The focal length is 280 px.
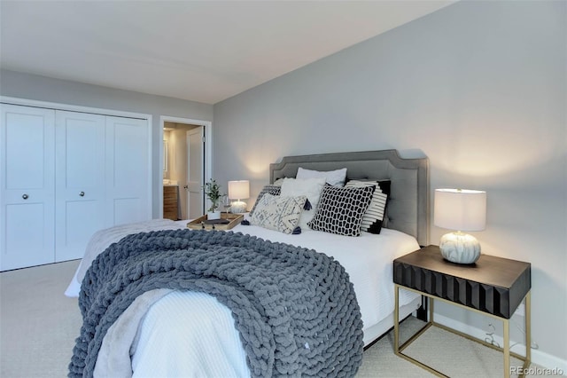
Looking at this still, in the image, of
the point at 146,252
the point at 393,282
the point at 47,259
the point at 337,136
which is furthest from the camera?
the point at 47,259

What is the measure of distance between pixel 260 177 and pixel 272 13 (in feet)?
6.90

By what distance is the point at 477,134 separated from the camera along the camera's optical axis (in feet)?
6.40

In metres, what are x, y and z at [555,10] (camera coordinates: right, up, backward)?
(1.59, 1.04, -1.64)

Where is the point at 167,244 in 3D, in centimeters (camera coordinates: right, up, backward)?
(-59, -28, -143)

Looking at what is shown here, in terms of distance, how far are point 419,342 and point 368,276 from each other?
2.59 ft

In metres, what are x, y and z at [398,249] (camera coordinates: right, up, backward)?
(0.79, -0.42, -1.93)

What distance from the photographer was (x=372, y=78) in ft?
8.39

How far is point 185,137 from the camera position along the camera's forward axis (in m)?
5.50

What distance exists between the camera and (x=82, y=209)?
3.80 metres

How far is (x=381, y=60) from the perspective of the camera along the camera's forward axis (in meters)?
2.49

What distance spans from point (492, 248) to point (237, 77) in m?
3.14

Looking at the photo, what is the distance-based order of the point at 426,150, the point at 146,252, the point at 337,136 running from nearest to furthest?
1. the point at 146,252
2. the point at 426,150
3. the point at 337,136

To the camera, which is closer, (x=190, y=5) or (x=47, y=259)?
(x=190, y=5)

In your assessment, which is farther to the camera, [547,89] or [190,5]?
[190,5]

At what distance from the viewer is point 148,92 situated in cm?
415

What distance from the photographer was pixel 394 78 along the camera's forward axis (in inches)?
94.4

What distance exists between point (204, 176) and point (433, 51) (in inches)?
151

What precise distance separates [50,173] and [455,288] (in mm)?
4434

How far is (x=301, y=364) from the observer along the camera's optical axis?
41.7 inches

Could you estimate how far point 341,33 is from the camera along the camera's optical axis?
96.2 inches

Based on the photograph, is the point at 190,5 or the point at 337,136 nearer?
the point at 190,5

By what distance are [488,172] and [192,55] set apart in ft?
9.19
